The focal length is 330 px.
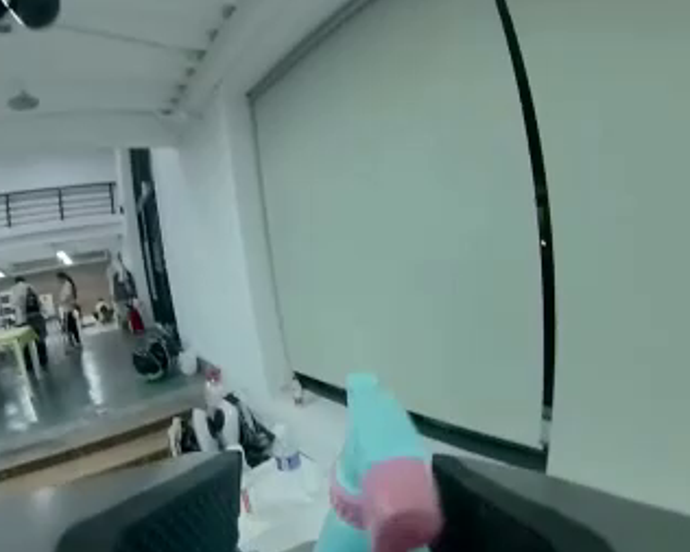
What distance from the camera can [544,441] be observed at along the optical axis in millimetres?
1129

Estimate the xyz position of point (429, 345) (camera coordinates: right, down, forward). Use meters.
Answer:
(0.393, 0.322, 1.486)

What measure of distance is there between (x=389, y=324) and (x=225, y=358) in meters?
1.931

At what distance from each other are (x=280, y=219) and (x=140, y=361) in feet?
7.971

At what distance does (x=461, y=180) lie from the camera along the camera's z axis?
4.045ft

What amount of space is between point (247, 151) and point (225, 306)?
1.270 meters

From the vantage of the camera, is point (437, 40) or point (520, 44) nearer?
point (520, 44)

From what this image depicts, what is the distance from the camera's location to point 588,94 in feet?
2.764

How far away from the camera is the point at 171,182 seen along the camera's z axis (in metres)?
3.231

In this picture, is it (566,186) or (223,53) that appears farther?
(223,53)

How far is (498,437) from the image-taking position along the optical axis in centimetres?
127.8

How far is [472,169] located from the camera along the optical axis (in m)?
1.191

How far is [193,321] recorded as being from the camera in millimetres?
3472

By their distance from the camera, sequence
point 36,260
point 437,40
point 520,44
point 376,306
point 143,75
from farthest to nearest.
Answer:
point 36,260
point 143,75
point 376,306
point 437,40
point 520,44

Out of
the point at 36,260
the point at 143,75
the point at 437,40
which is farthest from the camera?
the point at 36,260

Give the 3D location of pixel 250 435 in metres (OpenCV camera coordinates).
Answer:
(-0.719, 1.216, 2.281)

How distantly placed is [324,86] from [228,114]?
0.877 m

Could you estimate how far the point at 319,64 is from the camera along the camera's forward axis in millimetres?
1645

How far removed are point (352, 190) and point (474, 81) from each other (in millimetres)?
770

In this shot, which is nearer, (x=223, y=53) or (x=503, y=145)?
(x=503, y=145)

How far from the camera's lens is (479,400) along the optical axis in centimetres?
132.8

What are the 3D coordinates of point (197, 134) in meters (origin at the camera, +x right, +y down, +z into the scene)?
(-1.231, -1.215, 2.523)

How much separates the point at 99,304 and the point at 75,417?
4.084m
